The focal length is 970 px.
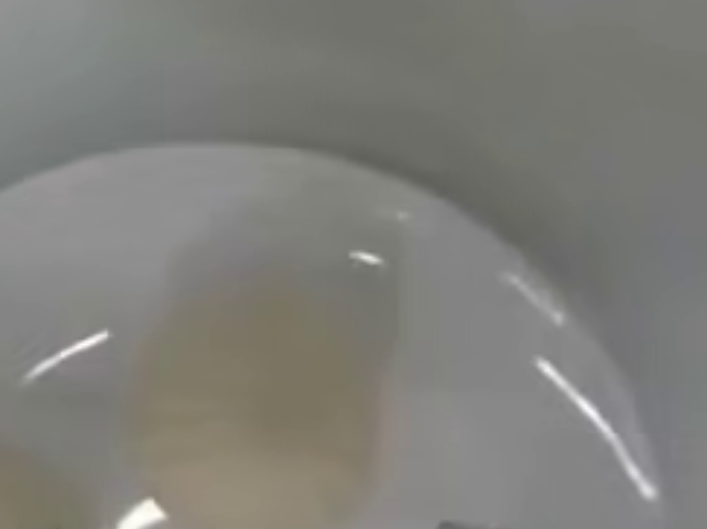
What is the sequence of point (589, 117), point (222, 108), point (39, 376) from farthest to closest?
1. point (589, 117)
2. point (222, 108)
3. point (39, 376)

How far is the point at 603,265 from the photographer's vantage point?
352mm

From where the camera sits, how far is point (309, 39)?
32.2cm

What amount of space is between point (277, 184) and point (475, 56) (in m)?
0.09

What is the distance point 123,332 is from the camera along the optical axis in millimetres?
291

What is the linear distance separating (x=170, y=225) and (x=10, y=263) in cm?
4.9

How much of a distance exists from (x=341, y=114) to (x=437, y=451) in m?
0.12

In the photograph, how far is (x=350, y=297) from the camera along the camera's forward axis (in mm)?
311

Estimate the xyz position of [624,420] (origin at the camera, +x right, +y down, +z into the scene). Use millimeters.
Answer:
(88, 52, 335)

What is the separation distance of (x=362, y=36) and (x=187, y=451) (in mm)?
148

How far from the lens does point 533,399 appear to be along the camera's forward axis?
0.33 m

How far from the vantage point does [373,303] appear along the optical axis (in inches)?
12.33

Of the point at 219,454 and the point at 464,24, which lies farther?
the point at 464,24

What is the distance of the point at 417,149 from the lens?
33.2 centimetres

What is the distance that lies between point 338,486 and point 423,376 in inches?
1.79

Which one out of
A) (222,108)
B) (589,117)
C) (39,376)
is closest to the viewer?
(39,376)

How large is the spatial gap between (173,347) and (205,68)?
0.09 metres

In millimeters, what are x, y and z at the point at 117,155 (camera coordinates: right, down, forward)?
(-69, -32, 278)

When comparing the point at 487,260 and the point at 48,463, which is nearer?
the point at 48,463

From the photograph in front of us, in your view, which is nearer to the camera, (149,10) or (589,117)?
(149,10)

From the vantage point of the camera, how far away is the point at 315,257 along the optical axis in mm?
305

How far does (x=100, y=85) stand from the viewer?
11.86 inches

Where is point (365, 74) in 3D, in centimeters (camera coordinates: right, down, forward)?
(0.2, -6.3, 32.8)
